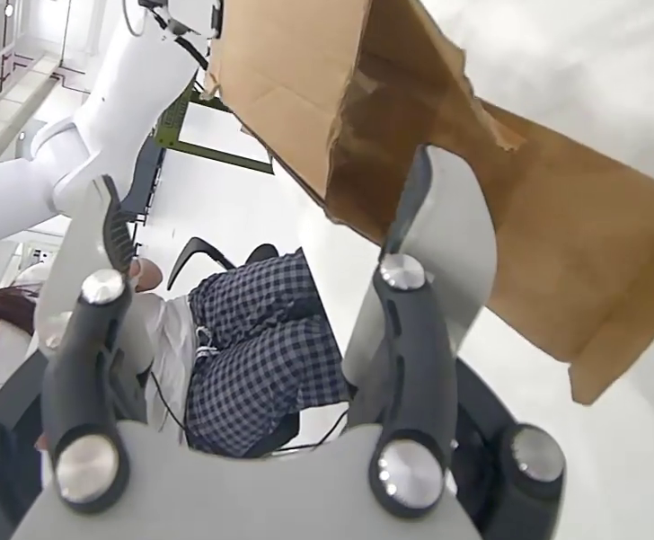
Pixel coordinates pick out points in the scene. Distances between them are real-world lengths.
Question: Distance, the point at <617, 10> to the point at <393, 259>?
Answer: 23.6 cm.

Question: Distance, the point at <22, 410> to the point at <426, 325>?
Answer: 7.3 cm.

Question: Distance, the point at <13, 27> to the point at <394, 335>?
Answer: 773.8 cm.

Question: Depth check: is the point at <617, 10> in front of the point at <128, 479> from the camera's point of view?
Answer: No.

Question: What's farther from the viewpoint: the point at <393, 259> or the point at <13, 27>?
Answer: The point at <13, 27>.

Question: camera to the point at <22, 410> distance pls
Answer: 7.4 cm.

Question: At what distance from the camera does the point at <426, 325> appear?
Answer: 8.3 cm.

